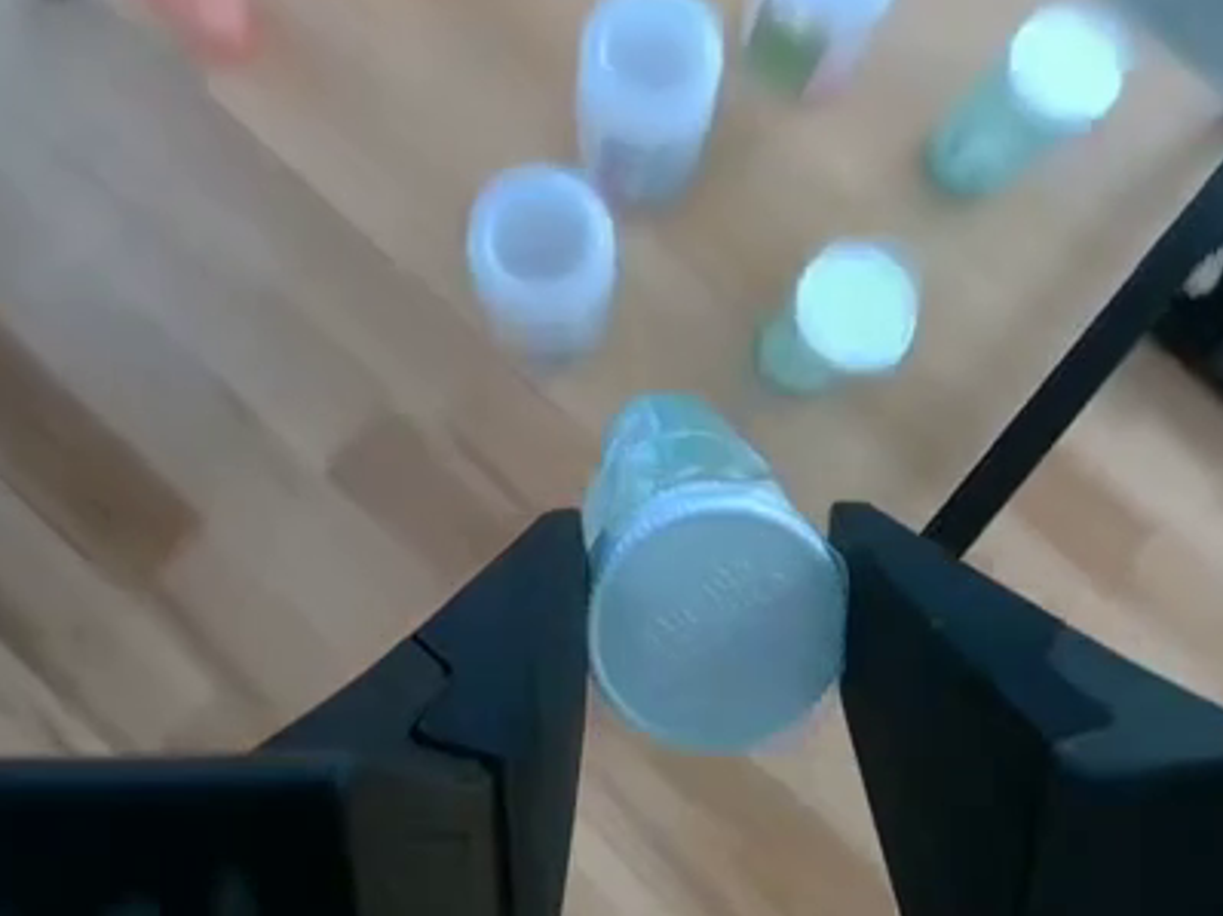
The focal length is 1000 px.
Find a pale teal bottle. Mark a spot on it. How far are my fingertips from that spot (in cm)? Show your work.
Where the fingertips would meet: pixel (716, 550), depth: about 10.9 cm
Pale teal bottle: pixel (1040, 99), depth: about 21.7 cm
Forward = object depth - fingertip depth = 21.7 - 10.9 = 10.8 cm
Right of the fingertips: about 8.2 cm
Down from the fingertips: about -8.0 cm
Total distance = sqrt(forward^2 + right^2 + down^2) = sqrt(10.8^2 + 8.2^2 + (-8.0)^2) = 15.7 cm
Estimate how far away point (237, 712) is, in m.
0.386
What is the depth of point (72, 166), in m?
0.414
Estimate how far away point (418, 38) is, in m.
0.277
